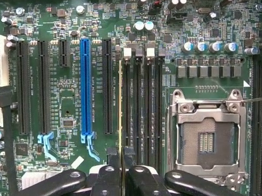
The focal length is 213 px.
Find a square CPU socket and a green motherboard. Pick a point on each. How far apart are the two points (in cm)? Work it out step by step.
Square CPU socket: at (206, 137), depth ≈ 20.1 cm
Green motherboard: at (69, 30), depth ≈ 20.3 cm
Difference in the image plane ≈ 16.6 cm
Depth difference = 20.3 − 20.1 = 0.2 cm
Straight-line distance = √(difference in the image plane² + depth difference²) = √(16.6² + 0.2²) = 16.6 cm
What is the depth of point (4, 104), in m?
0.188
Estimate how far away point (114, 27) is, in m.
0.202
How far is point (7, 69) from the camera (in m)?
0.202
